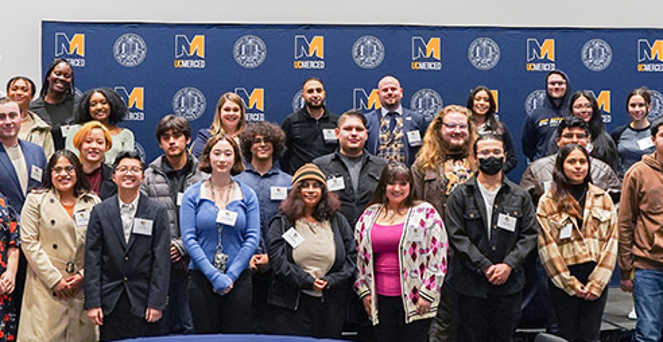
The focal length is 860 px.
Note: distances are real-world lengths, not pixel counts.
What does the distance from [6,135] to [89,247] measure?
1.04 meters

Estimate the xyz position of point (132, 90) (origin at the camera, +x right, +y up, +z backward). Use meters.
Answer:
(-1.60, 0.64, -6.81)

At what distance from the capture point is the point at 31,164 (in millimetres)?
4704

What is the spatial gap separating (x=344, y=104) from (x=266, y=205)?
249 cm

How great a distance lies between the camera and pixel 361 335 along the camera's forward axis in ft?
15.6

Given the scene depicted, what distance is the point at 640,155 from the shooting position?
615 centimetres

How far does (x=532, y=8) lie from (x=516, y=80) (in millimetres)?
667

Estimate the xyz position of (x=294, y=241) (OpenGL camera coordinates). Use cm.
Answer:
(-19, -36, -433)

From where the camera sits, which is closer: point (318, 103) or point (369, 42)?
point (318, 103)

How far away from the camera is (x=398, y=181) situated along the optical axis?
444 cm

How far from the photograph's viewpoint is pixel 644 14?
7583 millimetres

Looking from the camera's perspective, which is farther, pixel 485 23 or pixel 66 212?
pixel 485 23

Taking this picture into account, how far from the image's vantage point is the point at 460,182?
4.85 meters

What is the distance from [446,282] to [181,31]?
132 inches

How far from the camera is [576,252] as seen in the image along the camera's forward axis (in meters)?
4.59

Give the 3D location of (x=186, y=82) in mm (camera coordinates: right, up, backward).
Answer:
(-1171, 714, -6890)

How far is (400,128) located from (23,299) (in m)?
2.64

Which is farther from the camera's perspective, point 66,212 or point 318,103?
point 318,103

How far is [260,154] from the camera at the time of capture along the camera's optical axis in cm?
476

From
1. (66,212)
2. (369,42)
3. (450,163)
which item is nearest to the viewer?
(66,212)

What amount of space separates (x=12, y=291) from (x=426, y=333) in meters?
2.10

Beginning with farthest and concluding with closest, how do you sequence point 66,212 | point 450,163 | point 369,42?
point 369,42, point 450,163, point 66,212

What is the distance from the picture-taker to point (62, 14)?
6.86m
